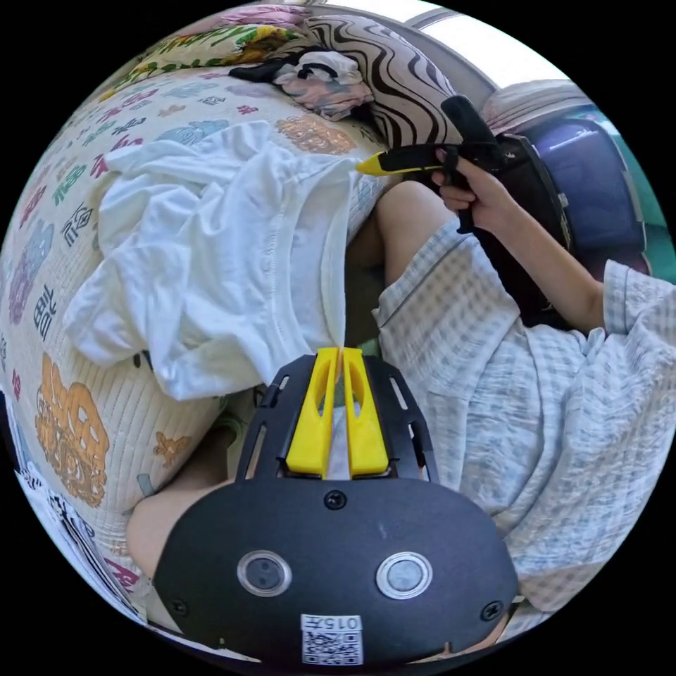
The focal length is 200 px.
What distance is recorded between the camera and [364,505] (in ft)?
0.145
